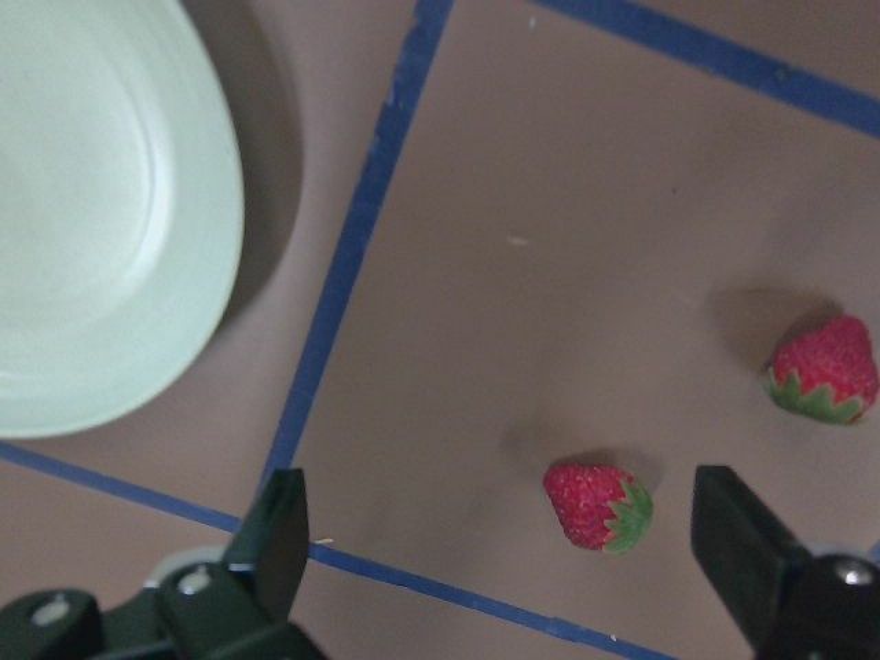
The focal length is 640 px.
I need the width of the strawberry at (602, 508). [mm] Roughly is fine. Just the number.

36

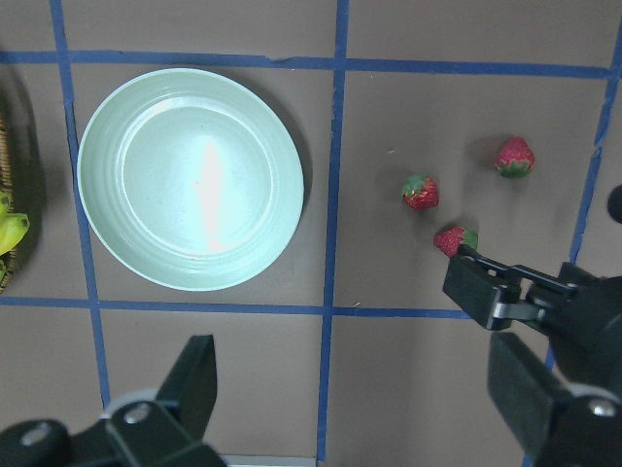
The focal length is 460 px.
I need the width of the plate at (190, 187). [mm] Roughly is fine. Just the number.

198

